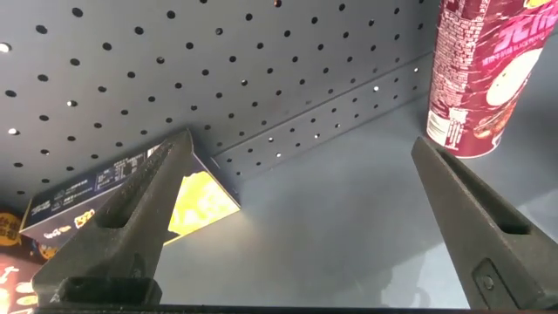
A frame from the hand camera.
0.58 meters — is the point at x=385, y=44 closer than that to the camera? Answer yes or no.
yes
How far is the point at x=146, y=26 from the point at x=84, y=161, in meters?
0.127
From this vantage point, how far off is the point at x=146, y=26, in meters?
0.192
